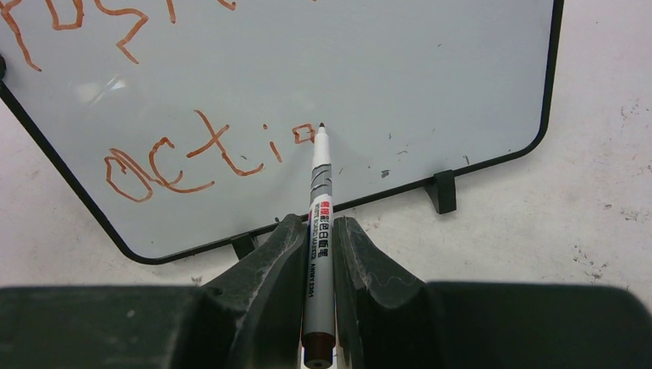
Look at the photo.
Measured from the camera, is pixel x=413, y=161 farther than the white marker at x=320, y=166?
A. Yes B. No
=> A
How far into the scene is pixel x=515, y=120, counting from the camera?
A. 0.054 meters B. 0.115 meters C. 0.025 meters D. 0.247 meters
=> D
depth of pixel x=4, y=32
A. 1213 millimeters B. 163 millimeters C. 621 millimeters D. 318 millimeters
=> B
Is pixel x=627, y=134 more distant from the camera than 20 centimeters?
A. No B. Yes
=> B
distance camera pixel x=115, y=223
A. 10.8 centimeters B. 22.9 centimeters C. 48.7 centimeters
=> B
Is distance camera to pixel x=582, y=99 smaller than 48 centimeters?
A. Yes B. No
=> A
